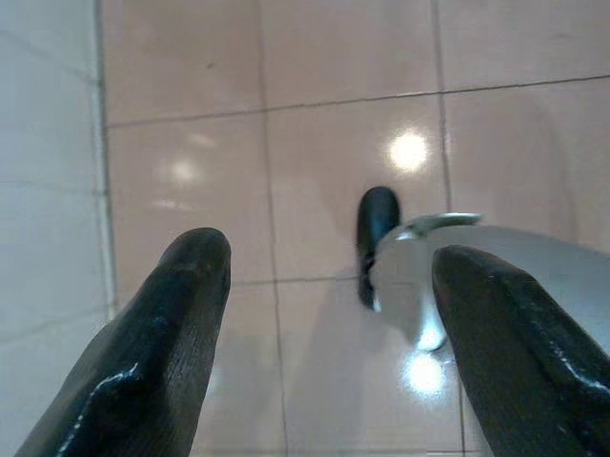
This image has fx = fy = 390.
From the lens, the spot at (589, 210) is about 59.1 cm away.
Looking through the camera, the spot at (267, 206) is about 65.5 cm away.
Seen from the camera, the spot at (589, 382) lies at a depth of 5.6 cm.
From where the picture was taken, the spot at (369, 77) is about 63.5 cm away.
